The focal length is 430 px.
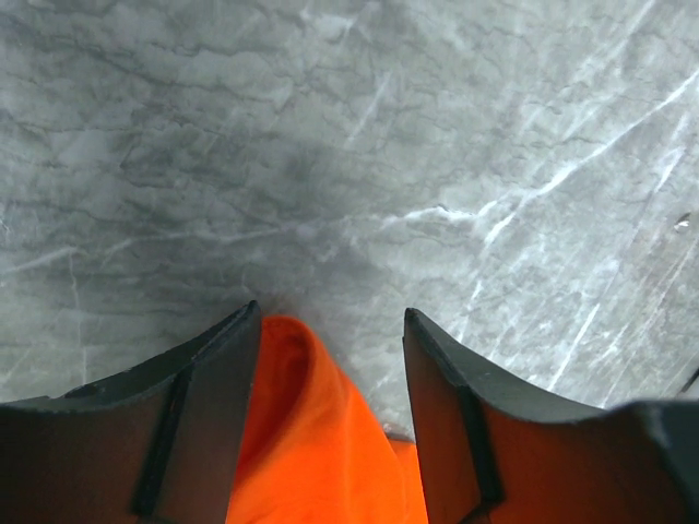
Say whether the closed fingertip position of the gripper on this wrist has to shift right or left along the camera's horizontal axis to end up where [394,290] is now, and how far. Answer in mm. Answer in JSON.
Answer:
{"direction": "right", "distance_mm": 27}

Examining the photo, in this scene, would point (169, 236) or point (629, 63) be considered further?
point (629, 63)

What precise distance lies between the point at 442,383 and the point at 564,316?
0.222 m

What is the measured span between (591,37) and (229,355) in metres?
0.195

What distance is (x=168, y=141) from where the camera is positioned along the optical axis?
120 mm

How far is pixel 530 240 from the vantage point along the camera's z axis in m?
0.222

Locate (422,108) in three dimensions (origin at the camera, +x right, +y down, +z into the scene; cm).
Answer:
(2.7, -5.7, 15.6)

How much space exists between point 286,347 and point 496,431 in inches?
4.44

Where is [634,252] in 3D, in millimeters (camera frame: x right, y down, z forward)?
(193, -8, 286)

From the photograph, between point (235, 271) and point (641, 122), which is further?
point (641, 122)

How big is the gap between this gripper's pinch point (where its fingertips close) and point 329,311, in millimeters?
26

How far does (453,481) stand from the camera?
80 millimetres

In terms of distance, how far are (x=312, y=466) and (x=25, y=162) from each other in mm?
137

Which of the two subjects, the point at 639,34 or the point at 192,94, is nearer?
the point at 192,94

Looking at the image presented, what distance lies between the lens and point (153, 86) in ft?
0.369

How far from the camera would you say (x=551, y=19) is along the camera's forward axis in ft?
0.549

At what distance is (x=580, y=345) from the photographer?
1.003 feet

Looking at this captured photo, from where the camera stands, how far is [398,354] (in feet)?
0.686

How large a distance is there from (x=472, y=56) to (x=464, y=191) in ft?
0.175

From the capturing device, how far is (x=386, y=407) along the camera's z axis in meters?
0.223

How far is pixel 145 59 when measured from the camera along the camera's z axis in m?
0.109

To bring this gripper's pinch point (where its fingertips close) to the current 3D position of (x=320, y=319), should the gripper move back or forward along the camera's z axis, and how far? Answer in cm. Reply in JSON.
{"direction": "forward", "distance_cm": 2.6}

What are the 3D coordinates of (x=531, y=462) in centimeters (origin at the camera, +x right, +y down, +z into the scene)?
(2.2, 2.4, 5.1)

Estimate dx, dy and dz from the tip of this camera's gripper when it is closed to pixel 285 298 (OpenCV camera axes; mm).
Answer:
(-18, -5, 13)

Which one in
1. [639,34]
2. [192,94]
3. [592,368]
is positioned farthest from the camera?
[592,368]

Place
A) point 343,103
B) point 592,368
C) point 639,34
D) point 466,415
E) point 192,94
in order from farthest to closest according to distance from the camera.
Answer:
1. point 592,368
2. point 639,34
3. point 343,103
4. point 192,94
5. point 466,415
